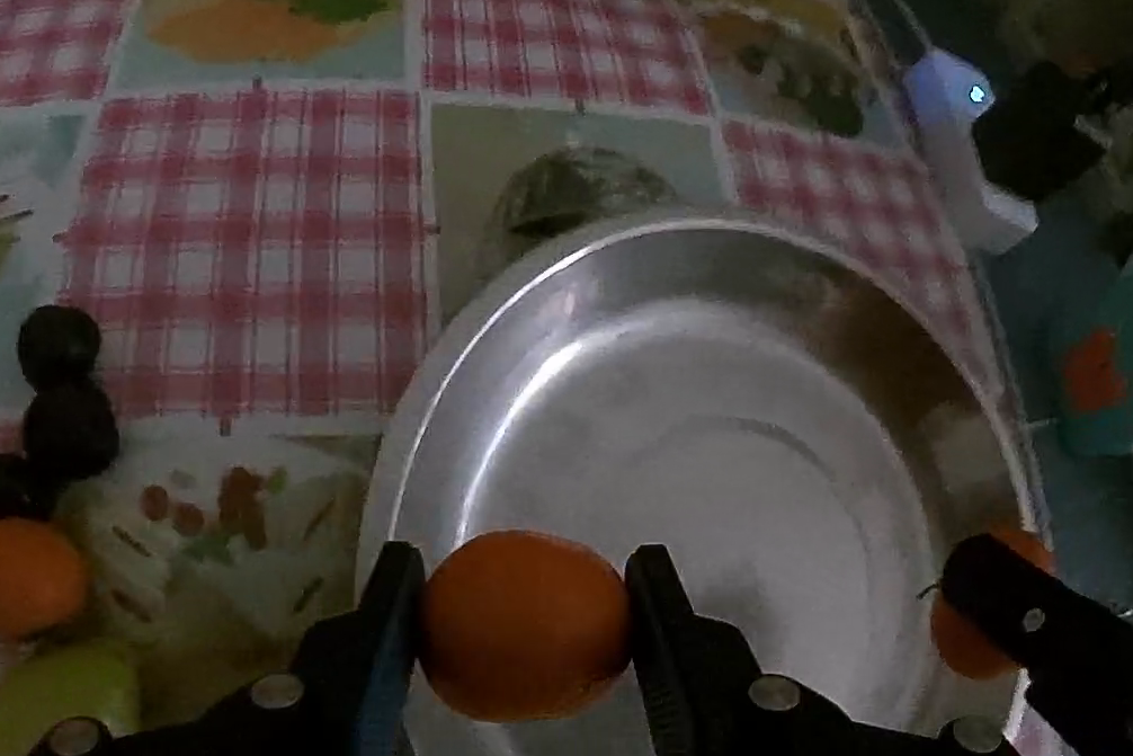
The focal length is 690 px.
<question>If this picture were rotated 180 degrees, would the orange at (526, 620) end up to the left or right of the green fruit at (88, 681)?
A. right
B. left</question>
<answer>B</answer>
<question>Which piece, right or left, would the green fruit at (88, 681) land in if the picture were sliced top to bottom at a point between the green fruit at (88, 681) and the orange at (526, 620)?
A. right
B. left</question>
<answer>B</answer>
